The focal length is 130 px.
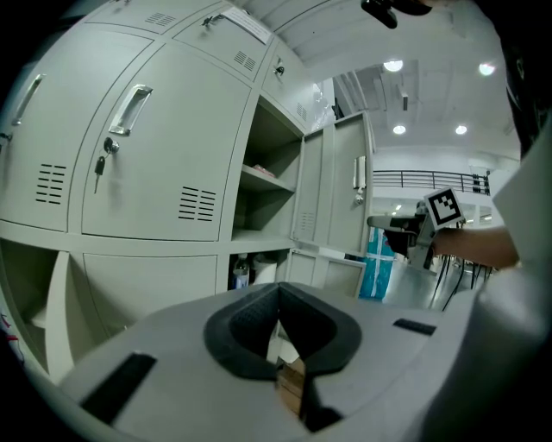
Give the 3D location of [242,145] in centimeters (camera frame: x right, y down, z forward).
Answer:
(-8.0, -17.8, 28.1)

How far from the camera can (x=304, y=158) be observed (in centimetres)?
47.5

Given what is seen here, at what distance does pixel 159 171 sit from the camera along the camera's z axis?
168 millimetres

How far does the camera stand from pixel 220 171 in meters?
0.252

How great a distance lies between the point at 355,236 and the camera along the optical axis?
31.8 centimetres

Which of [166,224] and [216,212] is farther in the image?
[216,212]

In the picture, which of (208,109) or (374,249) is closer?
(208,109)

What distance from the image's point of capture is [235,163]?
27.6 centimetres

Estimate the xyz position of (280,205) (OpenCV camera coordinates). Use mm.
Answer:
(20, -63, 579)

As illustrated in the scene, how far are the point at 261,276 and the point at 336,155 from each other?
0.527 m

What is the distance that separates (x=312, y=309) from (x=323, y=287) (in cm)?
39.6

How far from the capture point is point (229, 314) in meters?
0.060

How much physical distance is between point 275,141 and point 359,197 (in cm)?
42.9

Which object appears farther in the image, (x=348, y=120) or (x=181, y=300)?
(x=348, y=120)

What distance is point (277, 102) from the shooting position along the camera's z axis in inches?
13.41

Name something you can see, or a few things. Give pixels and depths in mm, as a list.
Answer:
- smaller door (328, 272): 394 mm

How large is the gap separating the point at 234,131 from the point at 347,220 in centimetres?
37.4

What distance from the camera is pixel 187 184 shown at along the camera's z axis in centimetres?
20.8
